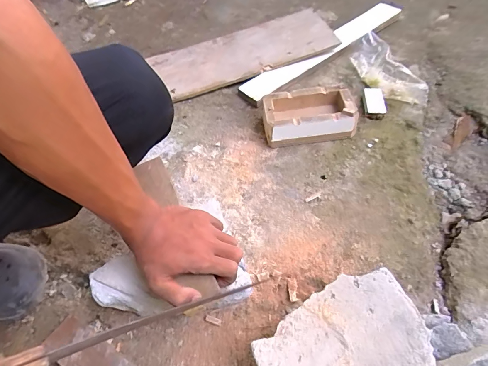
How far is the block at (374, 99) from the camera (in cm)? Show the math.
Endpoints: (375, 88), (375, 114)
Real size ≈ 5.4 cm
Size in pixels = 114 - 88 = 26 px
Focal length ≈ 330 px
Depth = focal length × real size / size in pixels = 330 × 5.4 / 26 = 68.5 cm
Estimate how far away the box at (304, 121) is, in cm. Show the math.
Endpoints: (263, 121), (357, 109)
Real size ≈ 18.8 cm
Size in pixels = √((357 - 263)² + (121 - 109)²) = 95 px
Depth = focal length × real size / size in pixels = 330 × 18.8 / 95 = 65.3 cm
